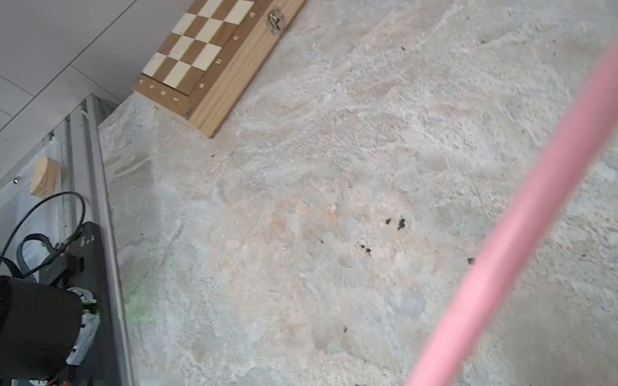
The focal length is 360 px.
If I'm looking through this camera, how far away is pixel column 345, row 331?
208 mm

How much distance separates the camera from pixel column 469, row 126?
220 mm

I need to know which of pixel column 517, row 313 and pixel column 321, row 225 is farther from the camera.
pixel column 321, row 225

Need depth of pixel column 377, row 107 from the camera.
264 mm

